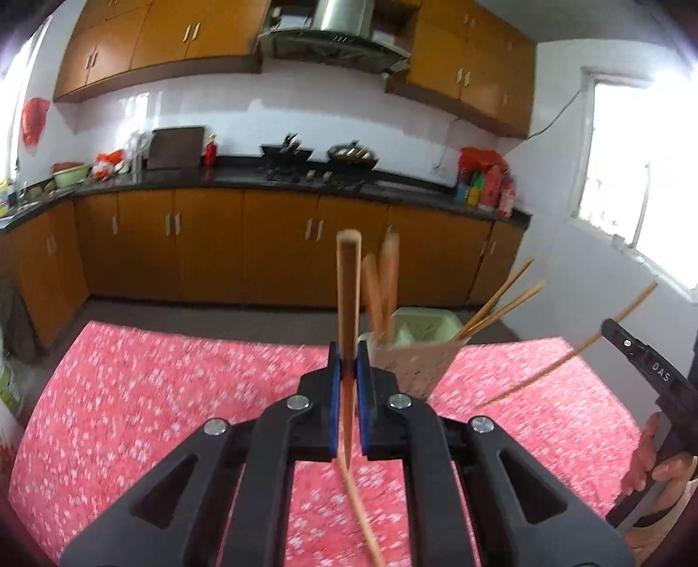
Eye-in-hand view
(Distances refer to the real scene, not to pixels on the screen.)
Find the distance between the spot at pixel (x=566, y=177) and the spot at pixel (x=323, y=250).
5.7 ft.
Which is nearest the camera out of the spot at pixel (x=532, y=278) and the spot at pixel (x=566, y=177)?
The spot at pixel (x=566, y=177).
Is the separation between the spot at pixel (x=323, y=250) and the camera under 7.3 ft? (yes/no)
Yes.
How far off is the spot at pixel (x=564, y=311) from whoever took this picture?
4.5 ft.
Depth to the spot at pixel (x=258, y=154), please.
5.2 ft.
